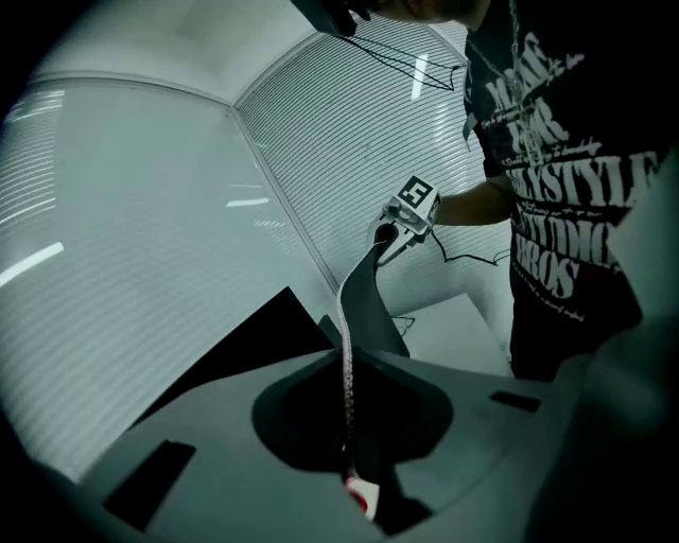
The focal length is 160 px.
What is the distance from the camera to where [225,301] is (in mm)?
380

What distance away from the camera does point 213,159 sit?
474 millimetres

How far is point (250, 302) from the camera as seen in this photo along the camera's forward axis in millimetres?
449

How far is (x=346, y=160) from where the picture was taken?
64.7cm

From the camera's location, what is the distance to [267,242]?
1.993 ft

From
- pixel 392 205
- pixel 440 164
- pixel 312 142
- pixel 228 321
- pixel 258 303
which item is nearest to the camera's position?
pixel 392 205

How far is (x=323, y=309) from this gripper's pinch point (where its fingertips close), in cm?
65.1

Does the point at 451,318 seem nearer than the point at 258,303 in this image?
No

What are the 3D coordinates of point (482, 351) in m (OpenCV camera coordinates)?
(0.430, 0.248, 0.369)

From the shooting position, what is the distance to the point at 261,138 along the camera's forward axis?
2.254 feet

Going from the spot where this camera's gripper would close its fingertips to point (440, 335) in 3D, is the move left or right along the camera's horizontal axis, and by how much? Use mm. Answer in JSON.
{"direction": "right", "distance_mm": 362}

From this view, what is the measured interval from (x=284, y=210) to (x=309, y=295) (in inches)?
18.30

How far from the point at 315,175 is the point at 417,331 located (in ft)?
2.79

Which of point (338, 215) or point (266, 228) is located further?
point (338, 215)

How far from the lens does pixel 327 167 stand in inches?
26.74

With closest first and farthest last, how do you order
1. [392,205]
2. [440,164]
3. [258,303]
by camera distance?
[392,205] < [258,303] < [440,164]

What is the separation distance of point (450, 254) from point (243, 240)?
2.866ft

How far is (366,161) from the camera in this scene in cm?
62.8

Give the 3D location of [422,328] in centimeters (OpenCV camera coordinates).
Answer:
(33.8, 24.1, 61.2)

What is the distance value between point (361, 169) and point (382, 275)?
0.52 metres

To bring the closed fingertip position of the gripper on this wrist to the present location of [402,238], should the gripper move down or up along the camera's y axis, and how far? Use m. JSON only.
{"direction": "up", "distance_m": 0.119}

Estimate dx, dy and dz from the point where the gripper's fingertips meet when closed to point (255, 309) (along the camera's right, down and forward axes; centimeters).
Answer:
(-27.7, 6.4, 34.3)

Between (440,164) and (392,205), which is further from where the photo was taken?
(440,164)

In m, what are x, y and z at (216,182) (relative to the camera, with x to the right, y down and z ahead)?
(-0.473, -0.334, 0.469)

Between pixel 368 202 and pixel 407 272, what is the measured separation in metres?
0.39

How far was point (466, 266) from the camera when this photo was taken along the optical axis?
26.26 inches

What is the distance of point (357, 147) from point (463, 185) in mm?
497
